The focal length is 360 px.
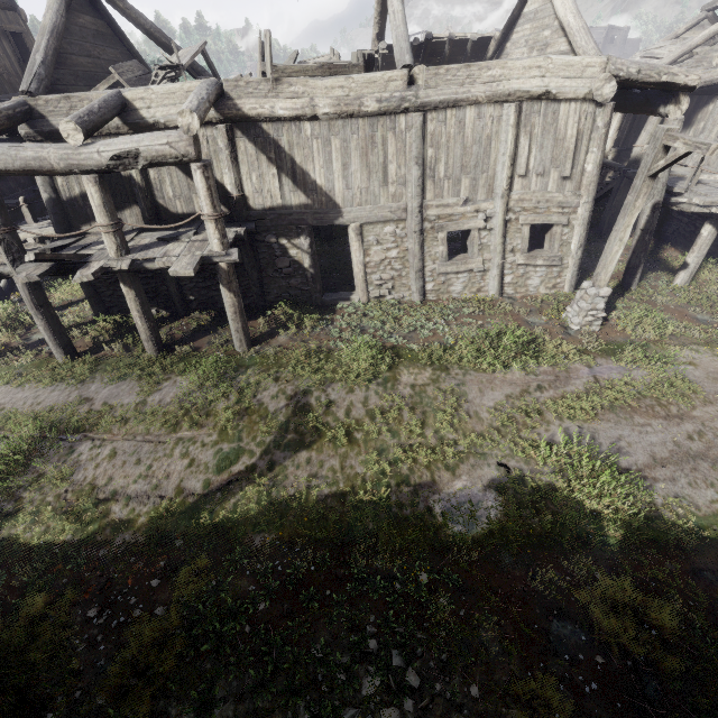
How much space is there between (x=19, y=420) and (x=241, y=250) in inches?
257

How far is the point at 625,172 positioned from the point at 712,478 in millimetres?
12991

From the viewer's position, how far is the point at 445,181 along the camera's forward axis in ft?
31.8

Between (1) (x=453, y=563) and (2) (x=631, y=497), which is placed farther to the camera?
(2) (x=631, y=497)

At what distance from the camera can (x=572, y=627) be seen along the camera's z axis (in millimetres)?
4828

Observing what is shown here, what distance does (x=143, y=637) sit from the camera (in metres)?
4.72

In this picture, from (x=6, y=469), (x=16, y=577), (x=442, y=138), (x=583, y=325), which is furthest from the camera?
(x=583, y=325)

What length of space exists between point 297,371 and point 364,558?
443cm

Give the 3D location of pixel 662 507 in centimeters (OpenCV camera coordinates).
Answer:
(488, 239, 577)

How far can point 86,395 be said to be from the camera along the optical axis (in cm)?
834

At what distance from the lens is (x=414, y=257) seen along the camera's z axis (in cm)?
1066

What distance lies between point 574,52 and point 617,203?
25.9 ft

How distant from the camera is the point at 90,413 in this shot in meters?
7.92

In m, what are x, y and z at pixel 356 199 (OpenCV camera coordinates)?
(-0.08, -4.39, 9.85)

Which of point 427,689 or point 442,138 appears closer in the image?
point 427,689

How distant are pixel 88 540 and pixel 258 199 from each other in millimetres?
8408

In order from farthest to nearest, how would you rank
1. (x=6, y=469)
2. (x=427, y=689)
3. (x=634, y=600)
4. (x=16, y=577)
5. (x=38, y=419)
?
(x=38, y=419), (x=6, y=469), (x=16, y=577), (x=634, y=600), (x=427, y=689)

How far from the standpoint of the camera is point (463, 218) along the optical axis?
10.3 meters

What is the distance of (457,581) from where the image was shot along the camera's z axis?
526 cm

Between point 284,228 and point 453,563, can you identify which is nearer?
point 453,563

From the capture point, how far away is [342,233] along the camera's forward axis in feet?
60.7

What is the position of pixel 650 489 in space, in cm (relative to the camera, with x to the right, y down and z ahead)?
(500, 224, 616)

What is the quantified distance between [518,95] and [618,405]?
25.0 feet
